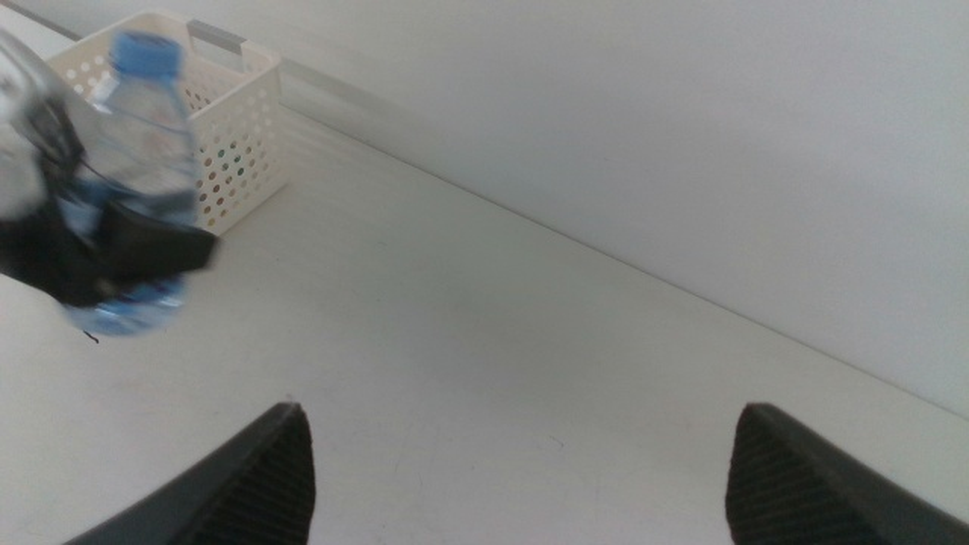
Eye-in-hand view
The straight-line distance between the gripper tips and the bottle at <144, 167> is 28.4 centimeters.
